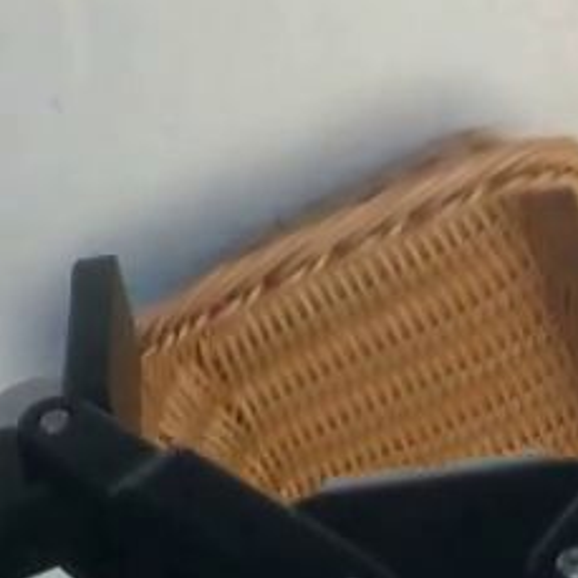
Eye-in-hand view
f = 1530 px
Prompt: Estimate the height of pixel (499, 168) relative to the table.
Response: Measured up from the table, pixel (499, 168) is at 0.063 m.

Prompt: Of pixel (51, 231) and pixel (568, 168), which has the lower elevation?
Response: The one that's lower is pixel (51, 231).

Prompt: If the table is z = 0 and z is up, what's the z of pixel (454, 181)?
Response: Measured up from the table, pixel (454, 181) is at 0.060 m.

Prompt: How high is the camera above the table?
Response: The lens's height over the table is 0.477 m.

